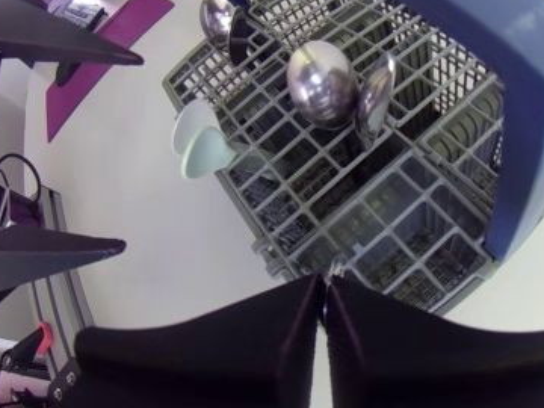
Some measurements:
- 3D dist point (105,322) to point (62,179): 266 millimetres.
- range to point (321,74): 120 millimetres.
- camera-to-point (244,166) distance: 165 millimetres.
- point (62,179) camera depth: 479 millimetres.
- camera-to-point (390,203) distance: 127 millimetres.
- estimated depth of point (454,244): 112 millimetres.
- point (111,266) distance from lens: 356 millimetres.
